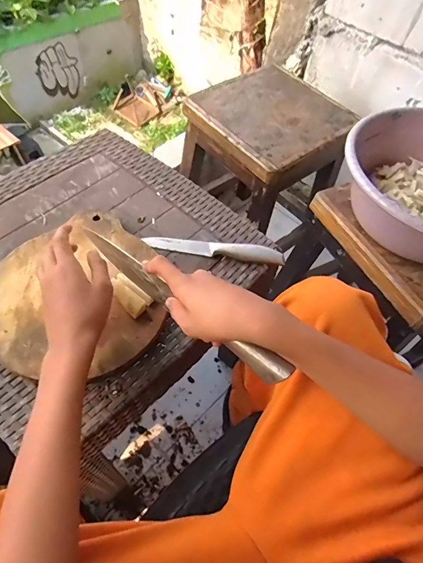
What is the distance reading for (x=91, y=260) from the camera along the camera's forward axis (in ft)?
1.370

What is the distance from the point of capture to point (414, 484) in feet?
1.231

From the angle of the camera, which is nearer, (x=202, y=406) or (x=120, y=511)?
(x=120, y=511)

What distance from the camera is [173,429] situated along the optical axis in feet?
2.673

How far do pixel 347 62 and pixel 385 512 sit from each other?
102.0cm

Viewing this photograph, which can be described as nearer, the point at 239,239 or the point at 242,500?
the point at 242,500

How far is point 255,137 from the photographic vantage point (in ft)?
2.364

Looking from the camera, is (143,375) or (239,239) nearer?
(143,375)

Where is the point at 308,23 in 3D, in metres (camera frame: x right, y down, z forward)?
(0.253, -0.679, 0.962)

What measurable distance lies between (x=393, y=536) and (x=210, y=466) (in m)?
0.230

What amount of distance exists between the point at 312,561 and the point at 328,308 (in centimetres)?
26.3

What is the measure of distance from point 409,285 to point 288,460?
0.323 metres

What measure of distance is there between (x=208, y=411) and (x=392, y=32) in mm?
978

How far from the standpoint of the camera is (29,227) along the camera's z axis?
550 mm

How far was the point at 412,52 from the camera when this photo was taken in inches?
33.25

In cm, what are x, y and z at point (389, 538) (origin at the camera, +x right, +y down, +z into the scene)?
(18.1, 26.3, 36.3)

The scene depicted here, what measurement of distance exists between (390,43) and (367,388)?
881mm

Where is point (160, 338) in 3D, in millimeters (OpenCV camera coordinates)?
(-68, 75, 462)

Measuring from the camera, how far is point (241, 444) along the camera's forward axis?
1.660 feet

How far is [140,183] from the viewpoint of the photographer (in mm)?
620

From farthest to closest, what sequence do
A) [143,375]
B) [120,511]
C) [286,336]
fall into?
[120,511], [143,375], [286,336]

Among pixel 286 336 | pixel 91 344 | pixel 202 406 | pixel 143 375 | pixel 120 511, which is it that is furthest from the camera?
pixel 202 406

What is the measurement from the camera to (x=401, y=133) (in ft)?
2.107
